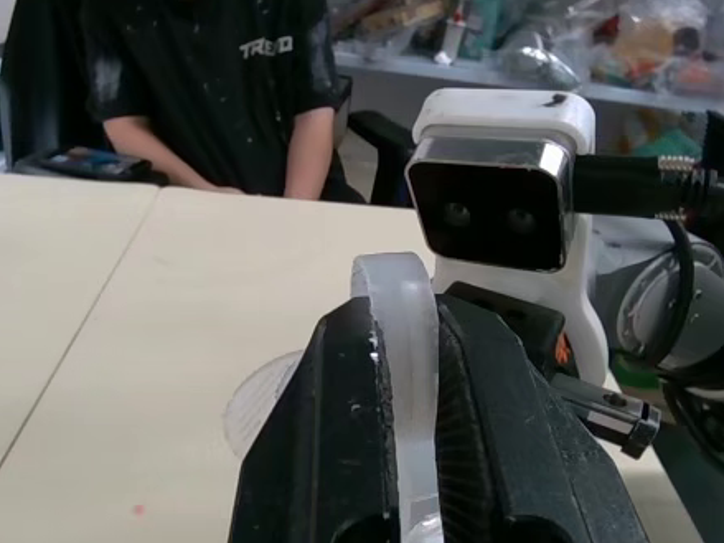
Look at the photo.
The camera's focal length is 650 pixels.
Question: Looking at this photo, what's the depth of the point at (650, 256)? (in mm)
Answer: 257mm.

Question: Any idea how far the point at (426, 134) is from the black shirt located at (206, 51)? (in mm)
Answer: 914mm.

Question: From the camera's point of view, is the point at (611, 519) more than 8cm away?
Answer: No.

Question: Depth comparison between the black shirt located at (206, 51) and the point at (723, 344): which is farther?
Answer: The black shirt located at (206, 51).

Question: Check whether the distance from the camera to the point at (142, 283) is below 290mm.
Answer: No.

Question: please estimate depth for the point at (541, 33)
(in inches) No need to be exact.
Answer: 58in.

